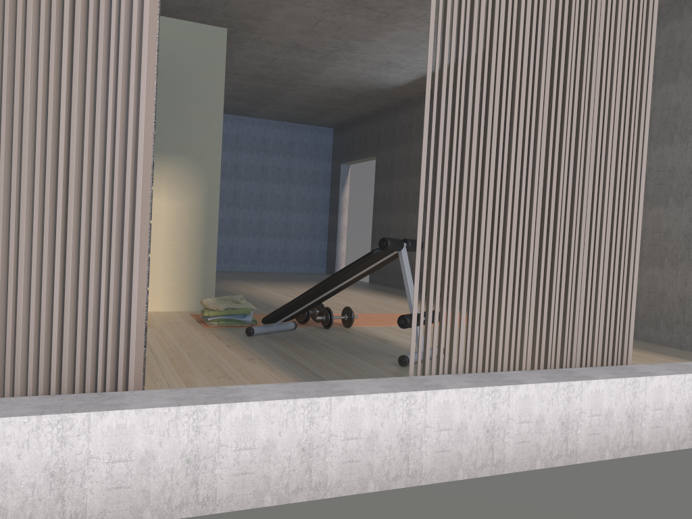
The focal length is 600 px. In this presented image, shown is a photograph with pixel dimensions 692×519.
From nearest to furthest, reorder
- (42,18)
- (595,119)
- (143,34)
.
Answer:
(42,18), (143,34), (595,119)

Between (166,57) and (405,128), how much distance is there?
4.45 metres

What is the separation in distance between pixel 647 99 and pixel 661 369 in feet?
3.75

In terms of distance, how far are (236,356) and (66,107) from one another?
2126 mm

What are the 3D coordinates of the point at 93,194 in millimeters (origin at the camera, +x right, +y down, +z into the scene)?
(-713, -182, 1694)

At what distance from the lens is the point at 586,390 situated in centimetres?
221

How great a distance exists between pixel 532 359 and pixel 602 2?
1.47 metres

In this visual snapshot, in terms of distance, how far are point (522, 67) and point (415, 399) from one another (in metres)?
1.31

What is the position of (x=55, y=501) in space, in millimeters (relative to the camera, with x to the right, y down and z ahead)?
(-731, 607, 1505)

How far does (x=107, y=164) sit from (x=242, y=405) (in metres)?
0.78

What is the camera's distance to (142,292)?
179 cm

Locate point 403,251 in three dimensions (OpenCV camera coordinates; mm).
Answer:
(362, -53, 3757)

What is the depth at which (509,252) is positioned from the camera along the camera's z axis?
7.61 feet

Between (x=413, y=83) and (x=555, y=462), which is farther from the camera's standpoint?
(x=413, y=83)

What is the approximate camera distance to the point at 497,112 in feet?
7.31

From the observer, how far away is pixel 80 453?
1.52 m

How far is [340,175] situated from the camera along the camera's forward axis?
36.1ft

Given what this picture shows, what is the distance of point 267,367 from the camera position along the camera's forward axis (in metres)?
3.28

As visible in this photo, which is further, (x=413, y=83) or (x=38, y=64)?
(x=413, y=83)

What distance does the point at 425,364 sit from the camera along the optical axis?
2173mm

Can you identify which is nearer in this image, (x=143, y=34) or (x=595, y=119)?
(x=143, y=34)

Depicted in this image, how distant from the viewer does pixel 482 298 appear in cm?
226

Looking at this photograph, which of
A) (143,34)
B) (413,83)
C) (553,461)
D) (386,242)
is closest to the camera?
(143,34)
